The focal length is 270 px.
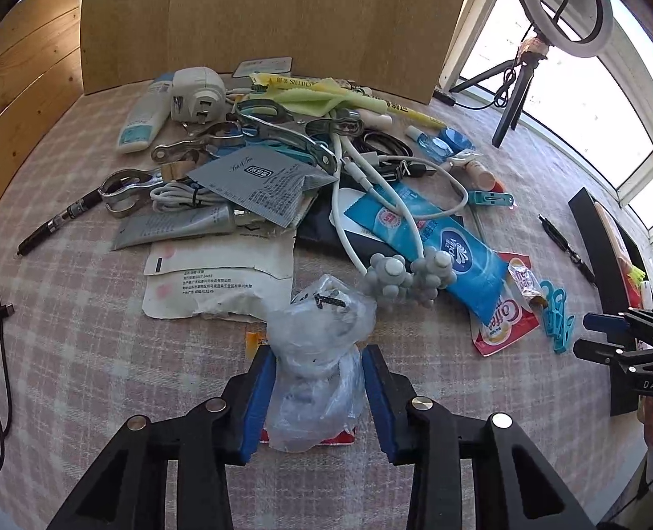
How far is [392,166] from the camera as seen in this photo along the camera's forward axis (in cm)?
20.4

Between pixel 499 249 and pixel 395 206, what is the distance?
4.73 inches

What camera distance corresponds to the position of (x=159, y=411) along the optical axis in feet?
0.365

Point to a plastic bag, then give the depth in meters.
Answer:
[319,360], 0.107 meters

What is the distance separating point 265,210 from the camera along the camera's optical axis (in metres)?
0.141

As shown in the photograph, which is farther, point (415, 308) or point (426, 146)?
point (426, 146)

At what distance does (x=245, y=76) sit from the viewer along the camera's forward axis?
236 millimetres

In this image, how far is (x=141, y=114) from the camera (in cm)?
18.8

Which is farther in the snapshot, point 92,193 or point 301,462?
point 92,193

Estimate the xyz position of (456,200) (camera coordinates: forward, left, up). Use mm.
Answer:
(232, -122, 62)

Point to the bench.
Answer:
(79,357)

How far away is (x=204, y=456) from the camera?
5.1 centimetres

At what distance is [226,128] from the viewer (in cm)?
18.5

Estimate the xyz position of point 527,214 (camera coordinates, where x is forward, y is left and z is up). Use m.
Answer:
(0.261, -0.241, 0.064)

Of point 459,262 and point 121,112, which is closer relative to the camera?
point 459,262

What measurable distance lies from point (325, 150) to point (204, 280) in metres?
0.113

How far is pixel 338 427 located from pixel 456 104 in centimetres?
49.0

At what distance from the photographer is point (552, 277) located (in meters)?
0.221

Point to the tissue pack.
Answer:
[436,245]

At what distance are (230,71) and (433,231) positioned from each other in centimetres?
33.0
